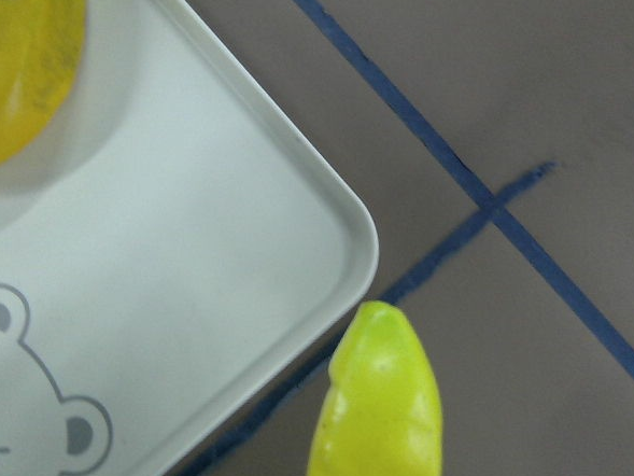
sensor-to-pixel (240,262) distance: 0.249 m.
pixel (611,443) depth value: 0.239 m.
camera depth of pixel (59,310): 0.245 m.
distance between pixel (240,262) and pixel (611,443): 0.201 m.
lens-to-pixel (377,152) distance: 0.261 m.
